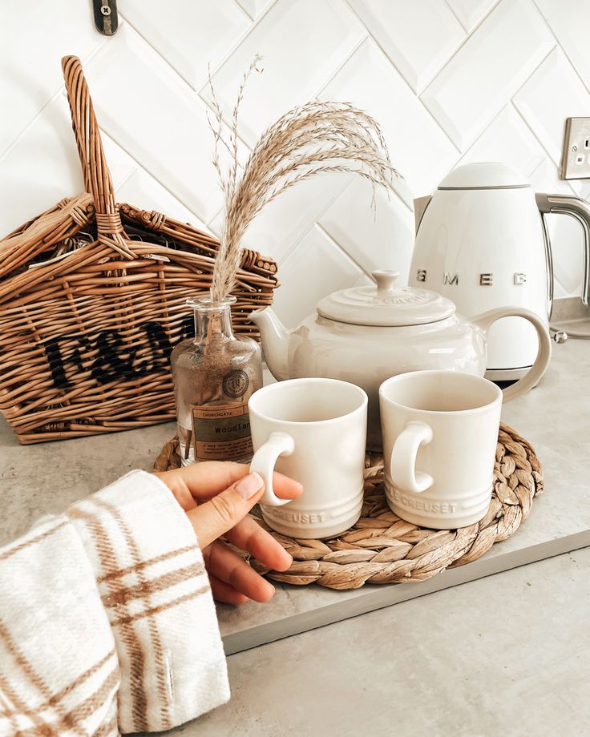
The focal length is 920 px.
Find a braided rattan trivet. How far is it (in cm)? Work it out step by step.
Position in the image: (398, 537)
Endpoints: (253, 562), (542, 489)
Size in the image = √((542 - 253)² + (562 - 489)²) = 298 px
True size ≈ 20.9 cm
Depth = focal length × true size / size in the image = 920 × 20.9 / 298 = 64.5 cm
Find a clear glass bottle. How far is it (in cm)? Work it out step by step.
Position in the image: (214, 385)
Endpoints: (214, 459), (216, 302)
Size in the image = √((216 - 214)² + (459 - 302)²) = 157 px
True size ≈ 12.7 cm
Depth = focal length × true size / size in the image = 920 × 12.7 / 157 = 74.4 cm
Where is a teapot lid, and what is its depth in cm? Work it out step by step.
Position in the image: (385, 304)
Endpoints: (318, 304), (453, 305)
Size in the image = √((453 - 318)² + (305 - 304)²) = 135 px
True size ≈ 10.9 cm
Depth = focal length × true size / size in the image = 920 × 10.9 / 135 = 74.3 cm
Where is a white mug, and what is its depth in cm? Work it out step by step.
Position in the image: (310, 453)
Endpoints: (304, 378), (317, 537)
Size in the image = √((317 - 304)² + (537 - 378)²) = 160 px
True size ≈ 11.1 cm
Depth = focal length × true size / size in the image = 920 × 11.1 / 160 = 63.8 cm
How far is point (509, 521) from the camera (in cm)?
67.1
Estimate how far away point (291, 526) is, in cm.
65.2
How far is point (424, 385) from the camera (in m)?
0.708
